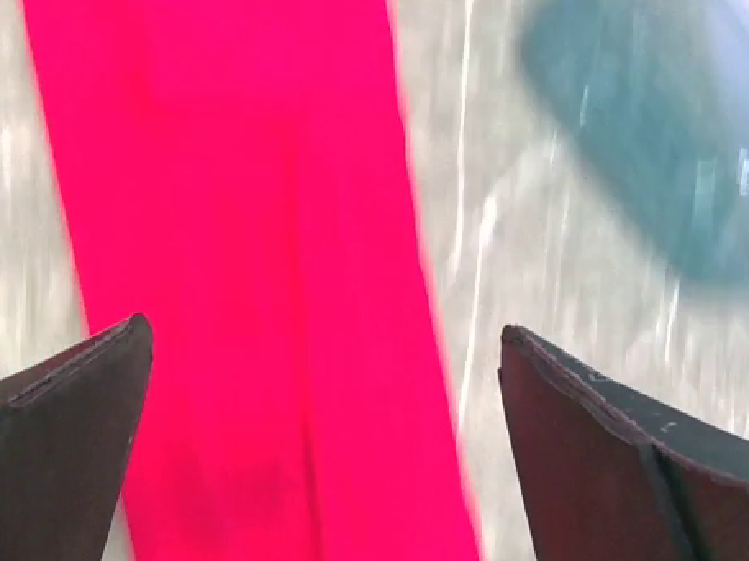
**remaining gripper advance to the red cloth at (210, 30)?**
26.0 centimetres

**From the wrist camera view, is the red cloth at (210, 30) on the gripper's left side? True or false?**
true

